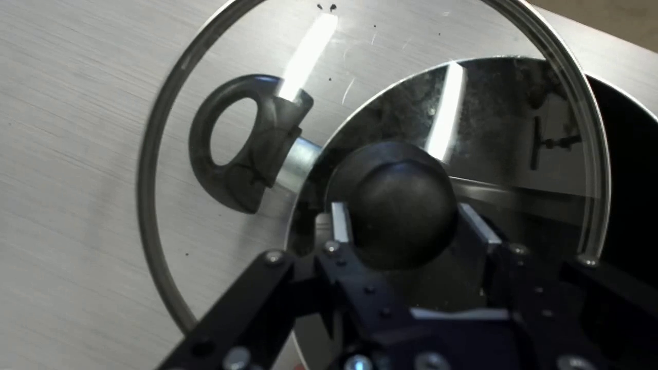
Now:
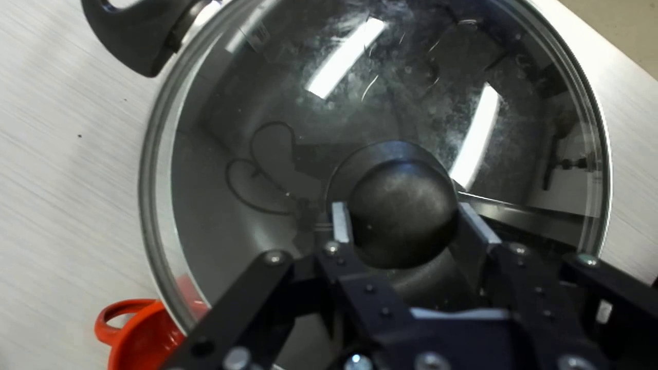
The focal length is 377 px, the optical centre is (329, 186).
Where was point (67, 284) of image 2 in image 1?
out of view
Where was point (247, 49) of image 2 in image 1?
hidden
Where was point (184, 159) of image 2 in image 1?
hidden
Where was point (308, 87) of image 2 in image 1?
hidden
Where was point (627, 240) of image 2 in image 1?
out of view
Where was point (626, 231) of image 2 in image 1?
out of view
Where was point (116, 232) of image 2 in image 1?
hidden
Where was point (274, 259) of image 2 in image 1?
on the gripper
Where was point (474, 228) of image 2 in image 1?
on the gripper
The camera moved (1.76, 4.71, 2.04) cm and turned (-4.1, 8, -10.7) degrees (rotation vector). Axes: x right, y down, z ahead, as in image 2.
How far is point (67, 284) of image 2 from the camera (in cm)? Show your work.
Same point in image 1: out of view, so can't triangulate
Depth by eye ~ 30.3 cm
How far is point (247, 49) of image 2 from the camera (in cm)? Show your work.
Same point in image 1: hidden, so can't triangulate
Depth by eye ~ 19.9 cm
